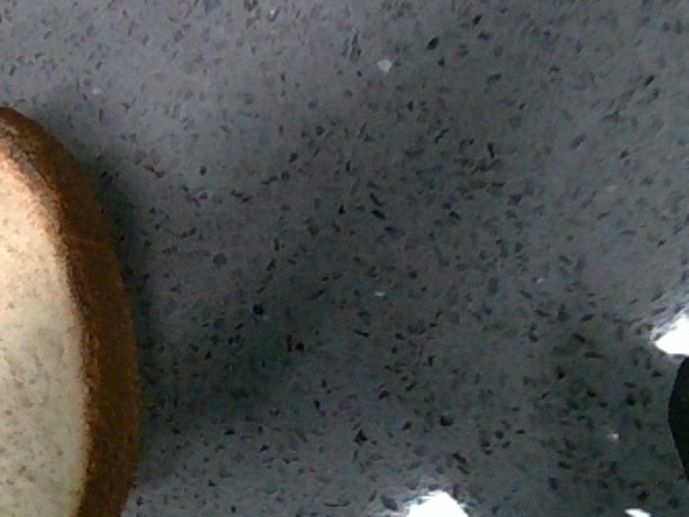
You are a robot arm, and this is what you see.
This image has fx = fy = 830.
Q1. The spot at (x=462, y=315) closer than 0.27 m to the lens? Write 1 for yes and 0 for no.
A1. 1

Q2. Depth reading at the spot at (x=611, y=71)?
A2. 0.157 m

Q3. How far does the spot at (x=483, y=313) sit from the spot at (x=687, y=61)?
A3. 0.059 m

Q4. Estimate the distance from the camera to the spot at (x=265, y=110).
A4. 0.171 m

